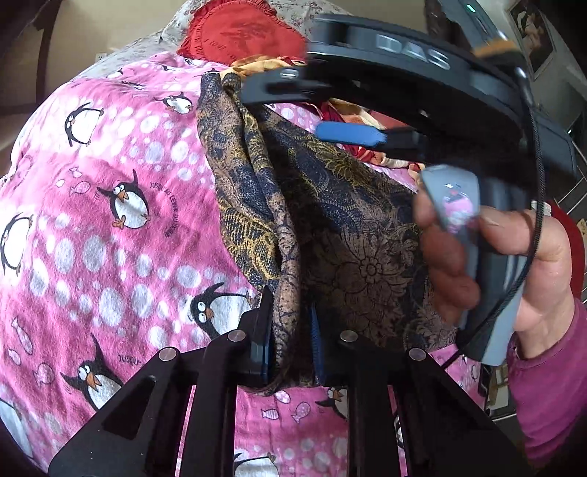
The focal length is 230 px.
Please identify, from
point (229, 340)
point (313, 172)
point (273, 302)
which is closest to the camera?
point (229, 340)

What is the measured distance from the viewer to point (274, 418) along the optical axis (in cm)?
12.8

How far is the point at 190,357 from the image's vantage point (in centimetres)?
6.7

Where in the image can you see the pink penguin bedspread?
(92, 220)

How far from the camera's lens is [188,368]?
2.45 inches

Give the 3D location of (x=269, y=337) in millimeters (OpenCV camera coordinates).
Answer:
(-8, 36, 79)

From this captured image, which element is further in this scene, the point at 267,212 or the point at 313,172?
the point at 313,172

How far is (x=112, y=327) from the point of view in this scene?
101mm

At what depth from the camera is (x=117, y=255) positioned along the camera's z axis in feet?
0.396

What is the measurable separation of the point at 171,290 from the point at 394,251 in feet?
0.724

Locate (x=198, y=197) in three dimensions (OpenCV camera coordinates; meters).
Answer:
(-0.080, -0.037, 0.182)

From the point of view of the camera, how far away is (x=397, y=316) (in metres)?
0.223

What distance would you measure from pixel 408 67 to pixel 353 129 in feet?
0.335

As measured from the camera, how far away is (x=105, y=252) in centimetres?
11.4

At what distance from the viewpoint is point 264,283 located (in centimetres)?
10.6

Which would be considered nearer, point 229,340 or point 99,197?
point 229,340

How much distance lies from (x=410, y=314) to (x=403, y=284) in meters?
0.039

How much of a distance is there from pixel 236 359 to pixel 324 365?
0.099 ft
